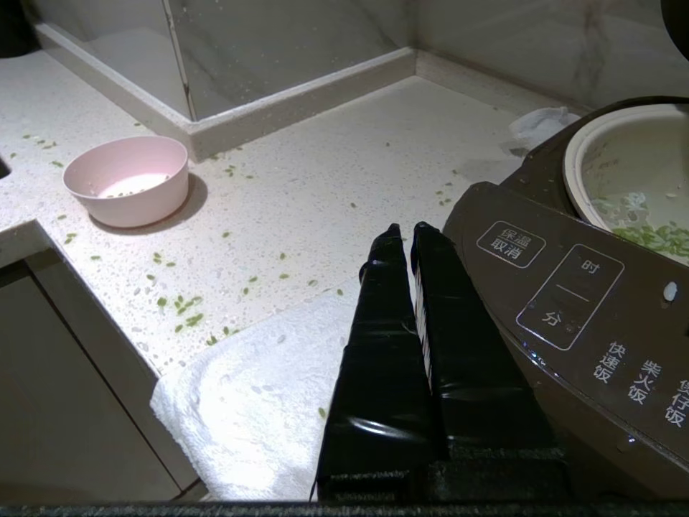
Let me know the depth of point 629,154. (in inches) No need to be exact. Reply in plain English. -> 11 inches, roughly.
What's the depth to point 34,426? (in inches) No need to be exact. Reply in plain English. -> Estimated at 25 inches.
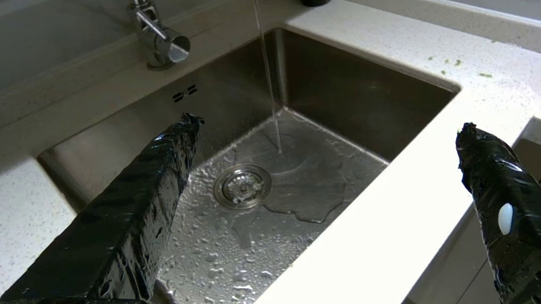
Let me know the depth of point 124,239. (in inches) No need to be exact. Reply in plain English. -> 3 inches, roughly.
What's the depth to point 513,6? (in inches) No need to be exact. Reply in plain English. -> Estimated at 23 inches.
